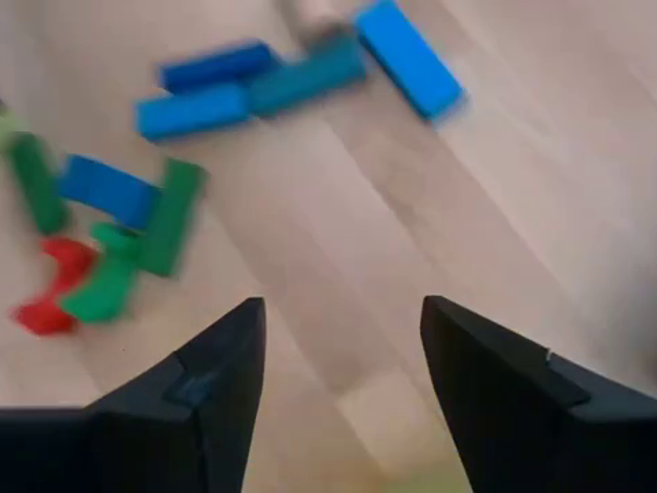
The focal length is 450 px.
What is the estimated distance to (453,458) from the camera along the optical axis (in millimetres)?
254

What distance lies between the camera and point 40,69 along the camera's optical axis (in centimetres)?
32.1

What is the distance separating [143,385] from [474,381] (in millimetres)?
57

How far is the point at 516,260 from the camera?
0.826 feet

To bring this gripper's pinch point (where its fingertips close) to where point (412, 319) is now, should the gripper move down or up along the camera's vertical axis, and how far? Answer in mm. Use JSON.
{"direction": "down", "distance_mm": 24}

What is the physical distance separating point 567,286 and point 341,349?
0.422 ft

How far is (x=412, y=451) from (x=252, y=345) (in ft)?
0.685

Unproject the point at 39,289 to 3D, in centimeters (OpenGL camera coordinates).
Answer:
(-21.5, -3.2, -31.4)

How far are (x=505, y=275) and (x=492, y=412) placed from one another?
19.0 centimetres

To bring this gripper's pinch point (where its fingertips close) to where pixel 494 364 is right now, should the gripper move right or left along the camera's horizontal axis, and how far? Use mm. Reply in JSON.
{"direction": "right", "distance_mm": 24}

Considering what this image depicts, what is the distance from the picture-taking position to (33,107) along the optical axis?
0.321 metres

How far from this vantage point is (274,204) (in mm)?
281

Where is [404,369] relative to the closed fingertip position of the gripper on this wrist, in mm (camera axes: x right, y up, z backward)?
(41, -53, -152)

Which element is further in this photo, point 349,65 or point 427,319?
point 349,65

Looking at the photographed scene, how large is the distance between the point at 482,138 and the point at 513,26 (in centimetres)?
6.5

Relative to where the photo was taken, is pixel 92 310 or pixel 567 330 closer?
pixel 567 330

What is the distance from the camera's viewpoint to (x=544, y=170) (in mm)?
251

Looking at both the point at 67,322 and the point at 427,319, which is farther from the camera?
the point at 67,322

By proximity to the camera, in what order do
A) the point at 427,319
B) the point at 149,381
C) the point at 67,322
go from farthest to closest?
the point at 67,322 → the point at 427,319 → the point at 149,381

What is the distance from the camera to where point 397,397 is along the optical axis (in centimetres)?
26.2

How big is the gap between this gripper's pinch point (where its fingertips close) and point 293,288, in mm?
169

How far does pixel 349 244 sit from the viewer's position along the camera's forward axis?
0.270m

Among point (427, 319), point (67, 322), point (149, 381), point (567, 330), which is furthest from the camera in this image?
point (67, 322)

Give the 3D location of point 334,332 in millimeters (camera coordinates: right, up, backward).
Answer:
(3, -52, -270)

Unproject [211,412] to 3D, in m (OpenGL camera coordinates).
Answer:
(-0.017, -0.024, -0.063)

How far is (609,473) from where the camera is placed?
0.173ft

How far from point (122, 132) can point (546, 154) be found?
272 mm
